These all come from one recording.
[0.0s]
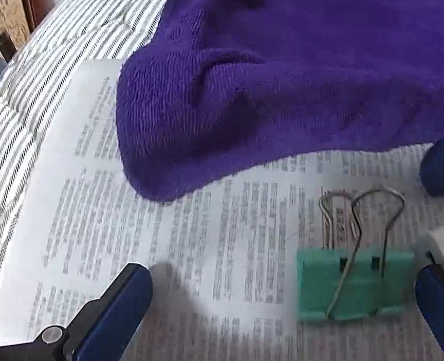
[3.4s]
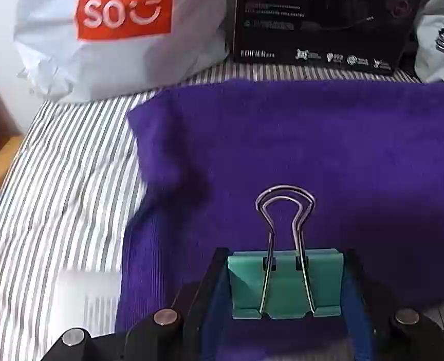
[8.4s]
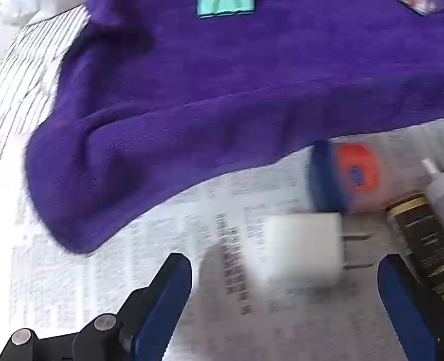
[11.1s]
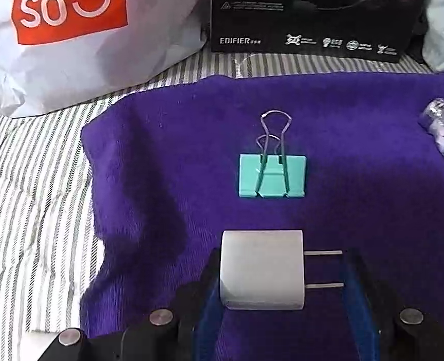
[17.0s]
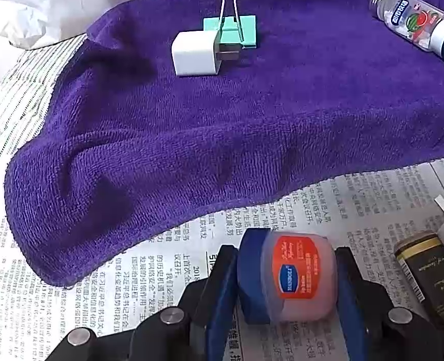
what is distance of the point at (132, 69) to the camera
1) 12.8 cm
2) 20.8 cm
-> 2
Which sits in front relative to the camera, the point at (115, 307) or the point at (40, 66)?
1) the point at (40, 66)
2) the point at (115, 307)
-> 2
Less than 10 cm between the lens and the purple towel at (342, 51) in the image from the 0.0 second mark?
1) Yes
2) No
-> 2
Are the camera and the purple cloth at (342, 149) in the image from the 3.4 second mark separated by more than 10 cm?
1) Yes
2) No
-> 1
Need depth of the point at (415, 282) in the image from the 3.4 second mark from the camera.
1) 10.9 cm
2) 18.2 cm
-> 2
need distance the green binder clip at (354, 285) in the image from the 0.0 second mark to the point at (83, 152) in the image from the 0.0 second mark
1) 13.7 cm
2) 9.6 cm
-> 1
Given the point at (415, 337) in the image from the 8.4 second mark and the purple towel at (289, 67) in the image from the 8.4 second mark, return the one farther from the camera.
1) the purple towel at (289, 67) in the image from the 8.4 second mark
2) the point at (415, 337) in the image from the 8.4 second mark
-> 1
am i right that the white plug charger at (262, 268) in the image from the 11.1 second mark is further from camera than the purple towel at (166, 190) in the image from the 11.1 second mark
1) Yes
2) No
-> 2
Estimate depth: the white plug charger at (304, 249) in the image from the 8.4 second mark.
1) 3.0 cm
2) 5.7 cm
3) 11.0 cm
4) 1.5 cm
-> 3
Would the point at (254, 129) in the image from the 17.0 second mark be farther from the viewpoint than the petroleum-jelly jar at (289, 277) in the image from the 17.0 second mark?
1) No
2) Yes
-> 2
